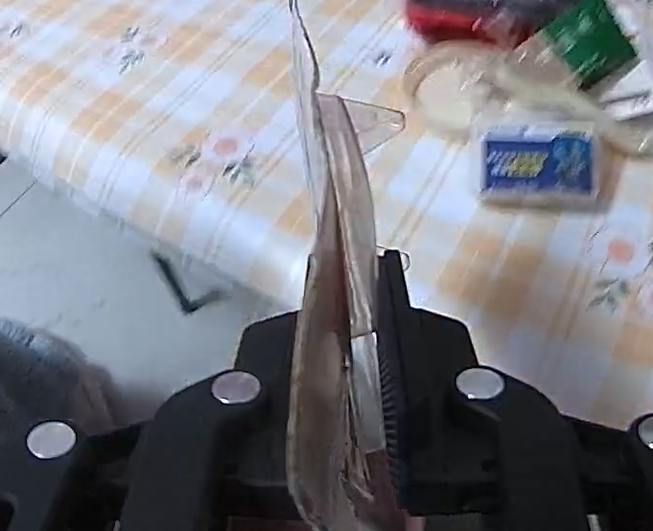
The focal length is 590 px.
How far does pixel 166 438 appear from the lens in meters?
0.076

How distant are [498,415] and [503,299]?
255 millimetres

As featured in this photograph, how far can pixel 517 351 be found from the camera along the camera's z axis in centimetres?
29.9

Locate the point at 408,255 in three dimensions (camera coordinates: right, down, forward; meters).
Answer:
(0.047, -0.005, 0.339)

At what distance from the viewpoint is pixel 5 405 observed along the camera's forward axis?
0.473 m

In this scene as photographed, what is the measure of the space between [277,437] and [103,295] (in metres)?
0.938

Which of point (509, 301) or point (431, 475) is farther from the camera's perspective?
point (509, 301)

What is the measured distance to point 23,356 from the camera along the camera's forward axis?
54.5cm

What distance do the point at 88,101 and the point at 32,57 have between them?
0.406 ft

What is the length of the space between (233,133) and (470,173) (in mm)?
169

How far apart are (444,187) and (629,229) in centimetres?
12.0

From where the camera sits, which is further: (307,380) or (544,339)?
(544,339)

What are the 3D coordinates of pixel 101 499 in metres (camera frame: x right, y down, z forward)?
(-0.030, 0.033, 0.073)

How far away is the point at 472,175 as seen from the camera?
0.365m

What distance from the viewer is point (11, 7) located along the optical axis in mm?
580

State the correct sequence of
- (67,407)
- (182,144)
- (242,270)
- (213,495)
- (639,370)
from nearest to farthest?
(213,495) < (639,370) < (242,270) < (182,144) < (67,407)

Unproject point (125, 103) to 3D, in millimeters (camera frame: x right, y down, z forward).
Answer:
(-165, -126, 448)

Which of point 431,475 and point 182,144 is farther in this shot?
point 182,144

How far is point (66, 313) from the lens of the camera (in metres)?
0.934

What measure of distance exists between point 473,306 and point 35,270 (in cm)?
90.5

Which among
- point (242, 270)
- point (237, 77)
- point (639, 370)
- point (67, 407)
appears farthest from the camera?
point (67, 407)

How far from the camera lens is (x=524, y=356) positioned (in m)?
0.297

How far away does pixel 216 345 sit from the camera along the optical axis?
87.8 centimetres
